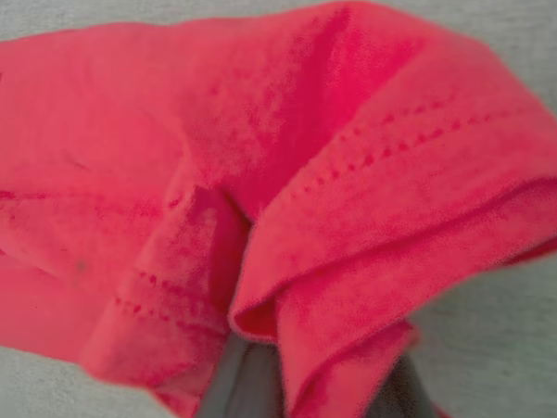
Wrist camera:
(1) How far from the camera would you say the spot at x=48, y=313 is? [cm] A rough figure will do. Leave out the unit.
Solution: 20
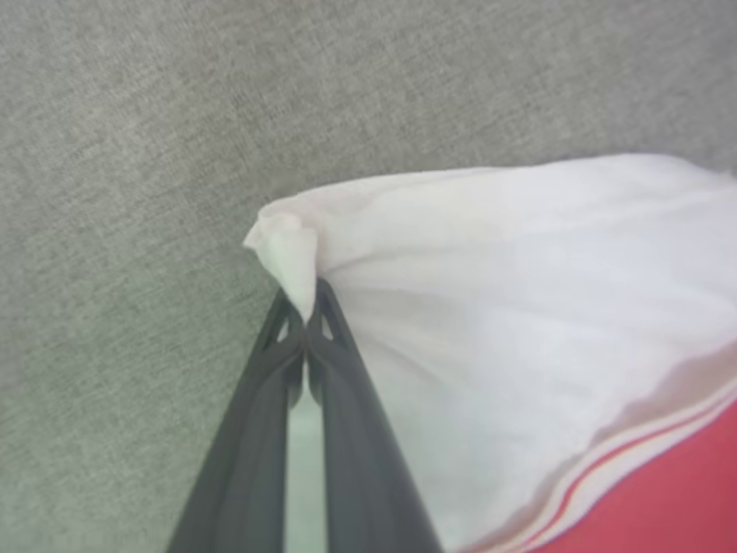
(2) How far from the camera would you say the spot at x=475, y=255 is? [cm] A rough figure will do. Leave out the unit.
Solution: 11
